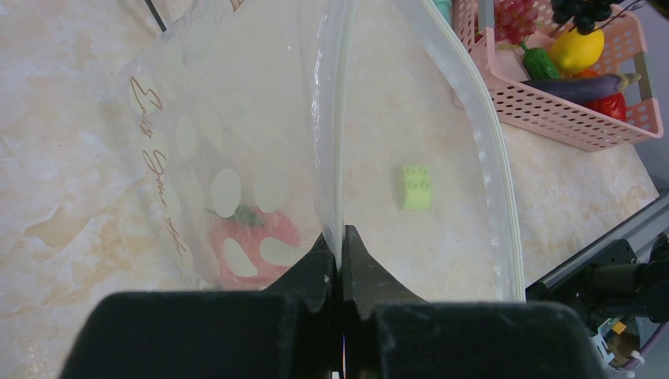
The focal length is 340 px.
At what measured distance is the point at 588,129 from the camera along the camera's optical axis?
18.14 inches

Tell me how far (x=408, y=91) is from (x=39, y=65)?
1.228ft

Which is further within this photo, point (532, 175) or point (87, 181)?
point (532, 175)

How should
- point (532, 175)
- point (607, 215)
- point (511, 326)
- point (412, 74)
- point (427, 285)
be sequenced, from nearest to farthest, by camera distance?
point (511, 326)
point (427, 285)
point (412, 74)
point (532, 175)
point (607, 215)

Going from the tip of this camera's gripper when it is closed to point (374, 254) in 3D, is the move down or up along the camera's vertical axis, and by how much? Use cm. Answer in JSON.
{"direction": "down", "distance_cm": 4.9}

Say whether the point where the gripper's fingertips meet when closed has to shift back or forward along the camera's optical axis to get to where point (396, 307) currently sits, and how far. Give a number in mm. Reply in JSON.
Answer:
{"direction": "back", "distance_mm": 115}

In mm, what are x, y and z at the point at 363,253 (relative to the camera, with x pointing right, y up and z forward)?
(7, -20, 109)

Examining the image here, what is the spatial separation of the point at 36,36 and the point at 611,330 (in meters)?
0.73

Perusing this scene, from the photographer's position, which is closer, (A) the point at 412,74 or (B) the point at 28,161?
(B) the point at 28,161

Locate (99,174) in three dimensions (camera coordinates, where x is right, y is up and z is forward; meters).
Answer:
(-0.207, 0.013, 0.289)

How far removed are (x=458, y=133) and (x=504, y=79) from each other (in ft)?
0.29

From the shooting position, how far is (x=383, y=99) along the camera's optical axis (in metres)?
0.41

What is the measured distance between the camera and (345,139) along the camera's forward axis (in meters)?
0.38

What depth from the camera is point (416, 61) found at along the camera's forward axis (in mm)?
448

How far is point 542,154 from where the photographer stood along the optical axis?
488 mm

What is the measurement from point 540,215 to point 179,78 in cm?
45.9

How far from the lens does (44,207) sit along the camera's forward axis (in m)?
0.27

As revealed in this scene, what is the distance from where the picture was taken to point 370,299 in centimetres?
7.3

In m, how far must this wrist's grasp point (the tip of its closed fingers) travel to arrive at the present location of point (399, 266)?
0.24

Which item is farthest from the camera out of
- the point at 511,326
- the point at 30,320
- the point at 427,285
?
the point at 427,285

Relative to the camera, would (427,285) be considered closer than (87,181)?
No

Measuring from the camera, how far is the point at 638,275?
1.259ft

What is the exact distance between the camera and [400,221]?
1.250 feet

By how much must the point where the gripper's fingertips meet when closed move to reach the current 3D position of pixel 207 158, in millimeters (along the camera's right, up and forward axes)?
(-78, 38, 51)

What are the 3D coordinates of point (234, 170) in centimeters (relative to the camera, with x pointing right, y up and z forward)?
(-6.1, 1.1, 19.6)
